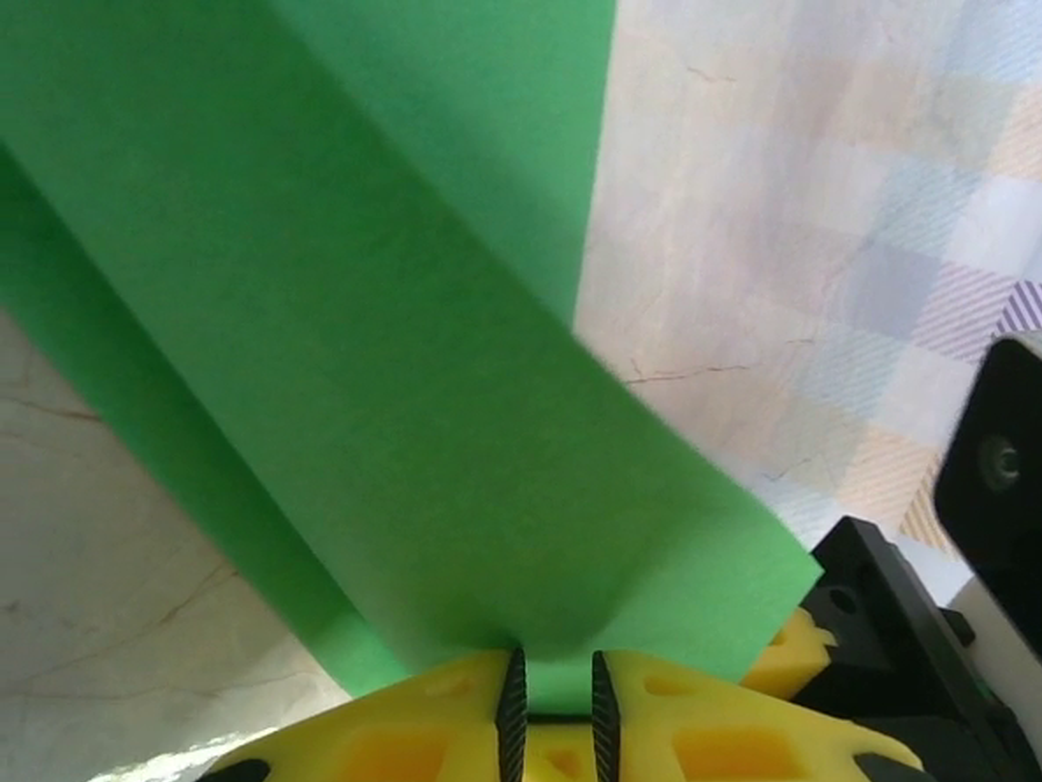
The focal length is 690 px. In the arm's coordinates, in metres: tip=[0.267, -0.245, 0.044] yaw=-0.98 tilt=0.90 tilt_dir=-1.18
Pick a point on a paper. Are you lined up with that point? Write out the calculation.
Paper: at (405, 352)
Going straight down, the gripper lands at: (545, 676)
Error right in the image ≈ -0.007 m
Error up in the image ≈ 0.049 m
Image right, in the arm's axes = (cos(yaw), sin(yaw)) = (cos(-0.98), sin(-0.98)) = (0.557, -0.830)
Image up, in the arm's axes = (-sin(yaw), cos(yaw)) = (0.830, 0.557)
Move = error right × image right + error up × image up = -0.007 × (0.557, -0.830) + 0.049 × (0.830, 0.557) = (0.037, 0.033) m
Target = tip + move = (0.267, -0.245) + (0.037, 0.033) = (0.304, -0.212) m
Length of the move = √(0.037² + 0.033²) = 0.050 m
Lined up (within 0.02 m)? 0.050 ≥ 0.02, so no
